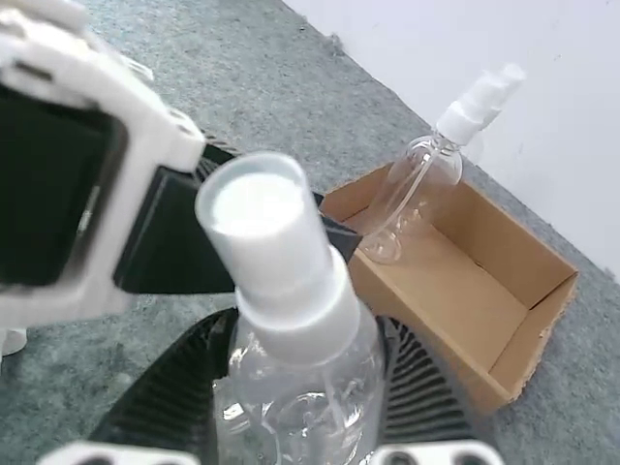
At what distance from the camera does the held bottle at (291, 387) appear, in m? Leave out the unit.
0.10
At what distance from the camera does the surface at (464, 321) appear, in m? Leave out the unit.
0.31
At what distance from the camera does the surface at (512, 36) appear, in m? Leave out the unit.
0.43
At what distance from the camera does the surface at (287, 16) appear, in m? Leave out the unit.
0.57
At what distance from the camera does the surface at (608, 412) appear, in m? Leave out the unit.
0.30
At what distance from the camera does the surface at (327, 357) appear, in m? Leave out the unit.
0.10
